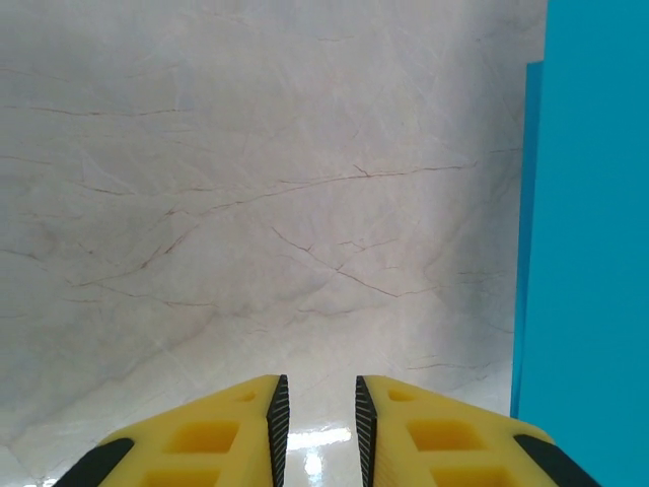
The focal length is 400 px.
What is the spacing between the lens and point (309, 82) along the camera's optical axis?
14.8 cm

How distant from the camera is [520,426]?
0.06 meters

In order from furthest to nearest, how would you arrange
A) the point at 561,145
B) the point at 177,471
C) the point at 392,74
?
the point at 392,74 → the point at 561,145 → the point at 177,471

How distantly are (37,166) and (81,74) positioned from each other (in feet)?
0.10

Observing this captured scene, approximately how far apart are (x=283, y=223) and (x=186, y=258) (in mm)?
36

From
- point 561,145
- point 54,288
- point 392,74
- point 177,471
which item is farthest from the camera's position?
point 392,74

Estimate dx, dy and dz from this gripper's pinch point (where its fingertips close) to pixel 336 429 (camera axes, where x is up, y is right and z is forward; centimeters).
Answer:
(-3.7, 0.6, 6.1)

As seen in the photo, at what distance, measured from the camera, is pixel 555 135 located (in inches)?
5.36

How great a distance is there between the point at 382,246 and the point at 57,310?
114 mm

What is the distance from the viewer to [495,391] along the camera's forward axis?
19.2cm

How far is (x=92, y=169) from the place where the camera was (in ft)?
0.39

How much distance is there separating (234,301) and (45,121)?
77 millimetres

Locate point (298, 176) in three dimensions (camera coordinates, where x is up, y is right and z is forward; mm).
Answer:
(25, -7, 147)

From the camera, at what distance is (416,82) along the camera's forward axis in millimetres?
170

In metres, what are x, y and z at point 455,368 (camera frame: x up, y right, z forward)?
(-0.056, 0.063, 0.181)

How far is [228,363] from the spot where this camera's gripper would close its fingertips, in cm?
5.3

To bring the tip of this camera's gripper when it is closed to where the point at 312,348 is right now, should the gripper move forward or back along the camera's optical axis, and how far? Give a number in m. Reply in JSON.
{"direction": "forward", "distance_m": 0.057}

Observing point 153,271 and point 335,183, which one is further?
point 335,183

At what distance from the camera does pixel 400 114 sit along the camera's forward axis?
16.6 centimetres

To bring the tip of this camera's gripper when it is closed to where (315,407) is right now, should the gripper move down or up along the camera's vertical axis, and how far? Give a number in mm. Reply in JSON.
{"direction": "down", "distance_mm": 26}

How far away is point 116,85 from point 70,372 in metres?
0.09

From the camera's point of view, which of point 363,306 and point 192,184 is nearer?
point 192,184

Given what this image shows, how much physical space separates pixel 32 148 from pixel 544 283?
0.16 m

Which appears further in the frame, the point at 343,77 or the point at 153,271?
the point at 343,77

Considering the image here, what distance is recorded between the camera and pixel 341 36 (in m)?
0.15

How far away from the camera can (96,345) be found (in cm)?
11.8

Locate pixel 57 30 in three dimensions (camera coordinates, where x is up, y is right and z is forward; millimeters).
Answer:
(62, -75, 114)
